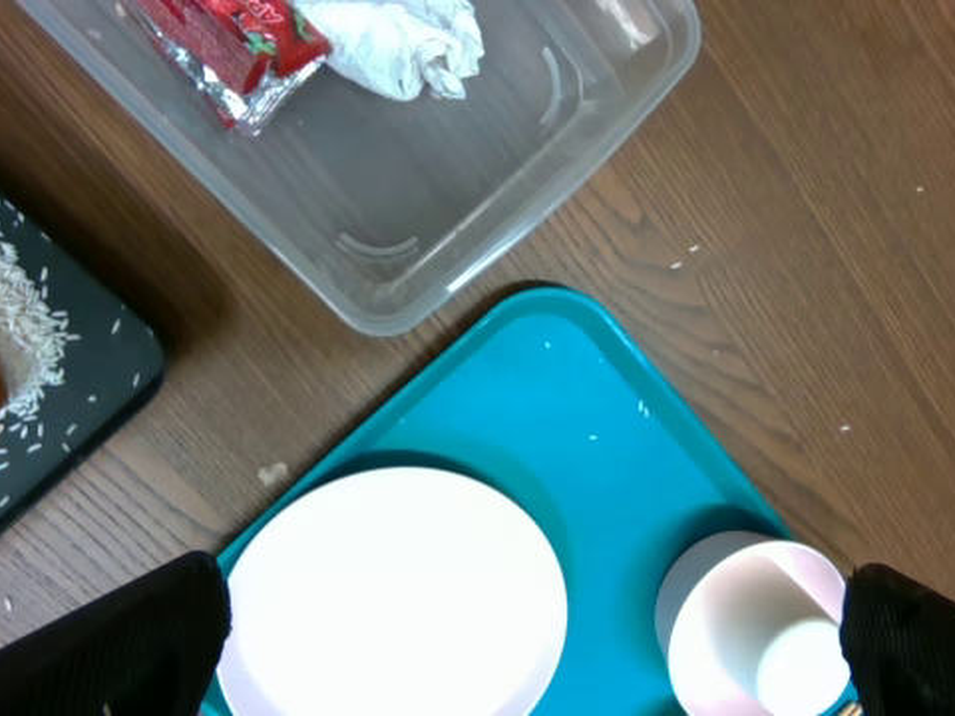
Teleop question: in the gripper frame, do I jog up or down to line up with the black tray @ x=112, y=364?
down
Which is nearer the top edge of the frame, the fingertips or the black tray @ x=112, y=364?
the black tray @ x=112, y=364
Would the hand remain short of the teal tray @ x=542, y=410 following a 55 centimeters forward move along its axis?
no
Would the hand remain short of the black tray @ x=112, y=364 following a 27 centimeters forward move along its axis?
no
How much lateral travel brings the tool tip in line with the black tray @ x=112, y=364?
left: 21 centimeters
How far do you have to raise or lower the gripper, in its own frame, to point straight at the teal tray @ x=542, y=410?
down: 12 centimeters
